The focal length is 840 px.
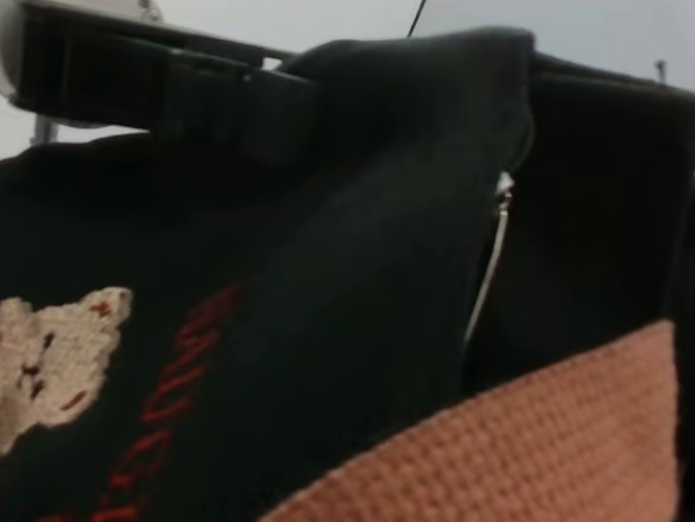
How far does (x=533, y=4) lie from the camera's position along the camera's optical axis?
86.2cm

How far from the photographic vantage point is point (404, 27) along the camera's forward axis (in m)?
0.972

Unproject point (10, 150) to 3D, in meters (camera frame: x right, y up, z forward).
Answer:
(-0.286, 0.095, 0.742)

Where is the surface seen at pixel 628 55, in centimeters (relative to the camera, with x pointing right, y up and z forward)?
(25.5, 18.7, 75.6)

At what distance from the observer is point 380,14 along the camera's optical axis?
0.951 metres

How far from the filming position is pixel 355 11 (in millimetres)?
931

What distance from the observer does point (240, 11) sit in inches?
33.53

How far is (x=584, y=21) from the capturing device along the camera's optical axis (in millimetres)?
808

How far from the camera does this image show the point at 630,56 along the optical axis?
75.4 cm

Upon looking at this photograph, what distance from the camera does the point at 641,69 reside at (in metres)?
0.740

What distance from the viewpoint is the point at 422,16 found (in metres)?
0.980
